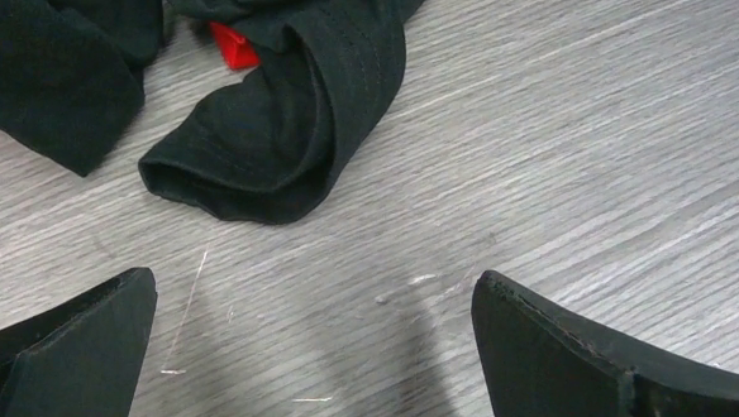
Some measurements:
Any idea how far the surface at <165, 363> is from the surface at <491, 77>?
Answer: 169 millimetres.
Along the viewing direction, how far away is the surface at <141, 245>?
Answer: 193 millimetres.
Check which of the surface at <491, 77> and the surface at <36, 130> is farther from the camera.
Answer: The surface at <491, 77>.
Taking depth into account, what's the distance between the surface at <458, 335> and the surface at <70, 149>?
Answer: 149 millimetres.
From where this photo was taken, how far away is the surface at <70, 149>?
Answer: 184 millimetres.
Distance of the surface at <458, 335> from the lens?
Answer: 188 millimetres.
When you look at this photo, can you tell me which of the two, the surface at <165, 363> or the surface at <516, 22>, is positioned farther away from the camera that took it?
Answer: The surface at <516, 22>.
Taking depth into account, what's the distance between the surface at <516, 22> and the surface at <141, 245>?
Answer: 183 millimetres.
